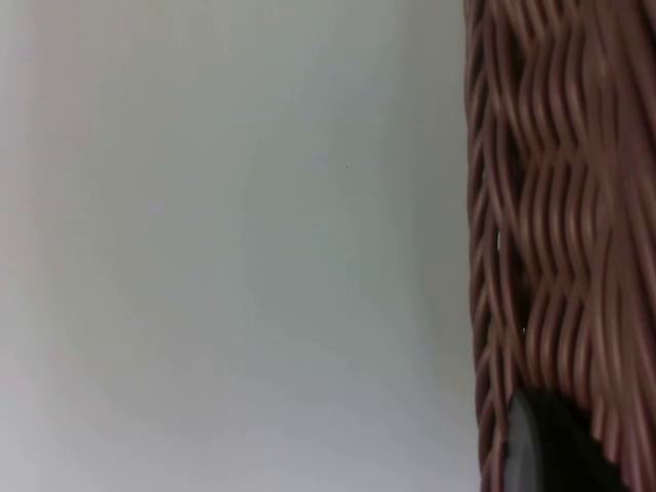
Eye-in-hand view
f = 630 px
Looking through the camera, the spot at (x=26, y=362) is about 24.1 cm away.
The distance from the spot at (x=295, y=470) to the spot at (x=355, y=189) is 13.1 cm.
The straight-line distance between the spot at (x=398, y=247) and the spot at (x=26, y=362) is 16.8 cm.
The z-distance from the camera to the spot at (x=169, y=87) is 26.7 cm.
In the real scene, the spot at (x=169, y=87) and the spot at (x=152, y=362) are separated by 11.5 cm, point to point.
